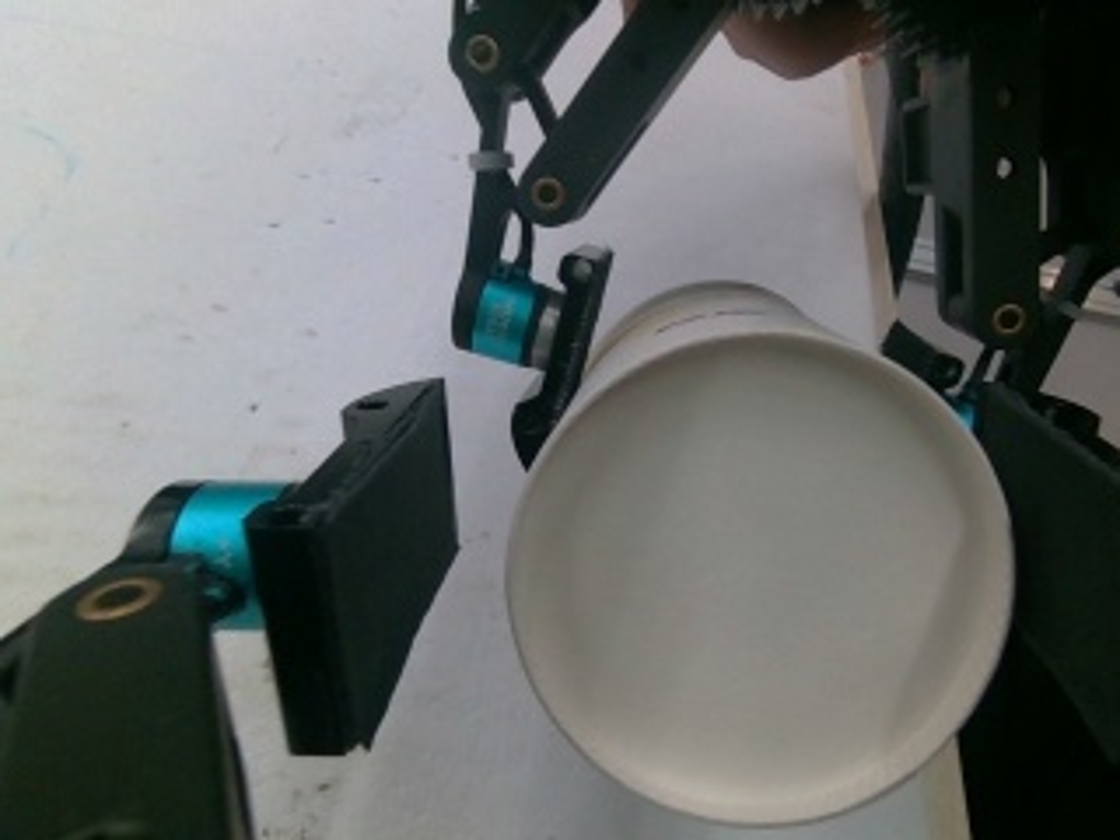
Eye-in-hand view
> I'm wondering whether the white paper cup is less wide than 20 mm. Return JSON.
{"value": false}
